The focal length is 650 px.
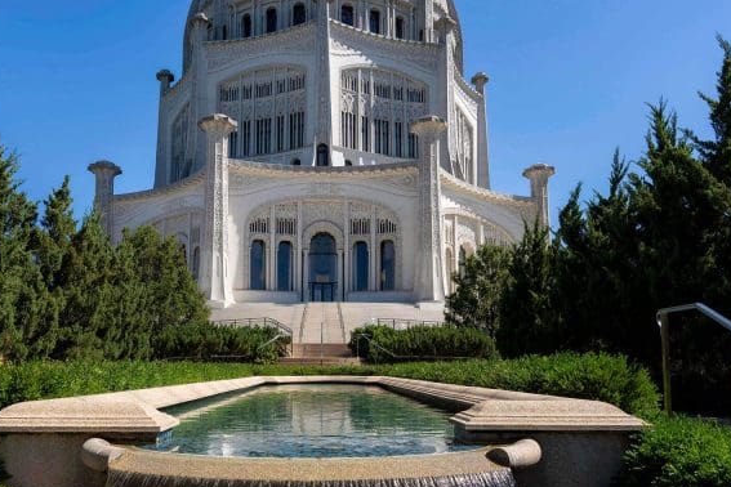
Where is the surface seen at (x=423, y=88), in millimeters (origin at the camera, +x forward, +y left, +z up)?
(46991, -3926, 10628)

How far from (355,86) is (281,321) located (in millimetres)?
20307

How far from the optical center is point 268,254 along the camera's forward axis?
37.8m

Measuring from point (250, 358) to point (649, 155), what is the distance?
42.8ft

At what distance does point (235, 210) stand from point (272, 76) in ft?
41.1

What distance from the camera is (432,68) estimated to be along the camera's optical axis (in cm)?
4692

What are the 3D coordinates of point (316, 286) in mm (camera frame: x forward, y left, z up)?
(38404, 2971, -2652)

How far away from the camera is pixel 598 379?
25.3ft

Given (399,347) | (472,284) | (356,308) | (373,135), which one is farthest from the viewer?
(373,135)

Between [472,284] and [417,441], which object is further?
[472,284]

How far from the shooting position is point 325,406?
36.1 feet

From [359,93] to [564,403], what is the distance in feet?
134

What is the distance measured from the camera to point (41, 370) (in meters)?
7.75

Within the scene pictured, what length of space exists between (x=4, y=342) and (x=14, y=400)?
669 centimetres

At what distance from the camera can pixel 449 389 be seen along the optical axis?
410 inches

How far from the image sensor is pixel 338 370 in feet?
60.7

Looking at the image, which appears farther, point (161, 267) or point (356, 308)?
point (356, 308)

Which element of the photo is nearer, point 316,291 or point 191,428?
point 191,428

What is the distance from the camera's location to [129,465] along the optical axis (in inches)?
188

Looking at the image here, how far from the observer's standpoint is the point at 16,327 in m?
13.3

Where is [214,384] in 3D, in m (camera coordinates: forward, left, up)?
(12.24, 2.94, -2.75)

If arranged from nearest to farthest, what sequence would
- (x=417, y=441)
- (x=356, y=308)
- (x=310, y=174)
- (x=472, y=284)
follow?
(x=417, y=441)
(x=472, y=284)
(x=356, y=308)
(x=310, y=174)

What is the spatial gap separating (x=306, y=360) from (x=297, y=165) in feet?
66.7
